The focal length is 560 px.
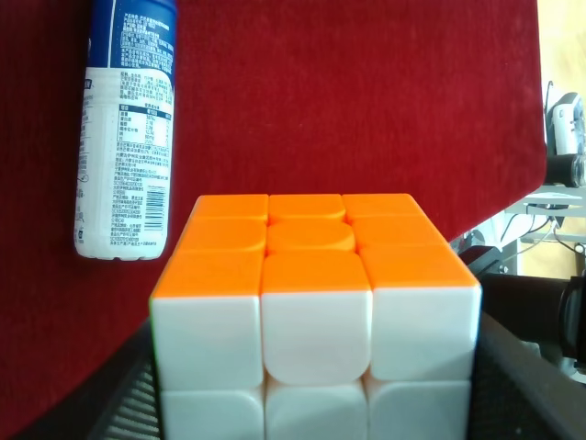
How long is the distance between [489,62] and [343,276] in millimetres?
657

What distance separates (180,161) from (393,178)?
25.1 cm

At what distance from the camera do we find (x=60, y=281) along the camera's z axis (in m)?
0.329

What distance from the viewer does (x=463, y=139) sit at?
65.0 centimetres

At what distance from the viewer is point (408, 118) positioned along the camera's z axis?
570 mm

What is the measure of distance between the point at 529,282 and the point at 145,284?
363 mm

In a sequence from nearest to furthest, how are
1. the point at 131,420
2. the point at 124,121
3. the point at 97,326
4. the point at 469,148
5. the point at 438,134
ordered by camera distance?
the point at 131,420
the point at 124,121
the point at 97,326
the point at 438,134
the point at 469,148

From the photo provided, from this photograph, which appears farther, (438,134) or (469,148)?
(469,148)

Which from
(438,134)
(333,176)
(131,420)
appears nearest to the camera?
(131,420)

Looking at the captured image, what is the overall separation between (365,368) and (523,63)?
0.747m

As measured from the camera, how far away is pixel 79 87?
0.329 m

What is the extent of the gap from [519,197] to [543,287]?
10.62 inches

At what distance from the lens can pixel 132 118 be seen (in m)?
0.304

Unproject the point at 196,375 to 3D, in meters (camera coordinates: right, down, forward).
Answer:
(-0.015, 0.025, 0.090)

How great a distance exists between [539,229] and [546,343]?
950 millimetres

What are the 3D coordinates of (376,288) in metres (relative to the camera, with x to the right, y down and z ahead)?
(0.013, 0.011, 0.089)

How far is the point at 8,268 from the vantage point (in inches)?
12.14

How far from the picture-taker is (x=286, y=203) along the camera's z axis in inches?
5.09

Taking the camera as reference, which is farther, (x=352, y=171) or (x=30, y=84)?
(x=352, y=171)

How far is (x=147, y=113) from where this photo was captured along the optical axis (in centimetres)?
30.7

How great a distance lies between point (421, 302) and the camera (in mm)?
90

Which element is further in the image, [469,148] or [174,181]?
[469,148]

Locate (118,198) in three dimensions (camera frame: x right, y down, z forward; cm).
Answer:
(-9.5, -1.1, 30.6)
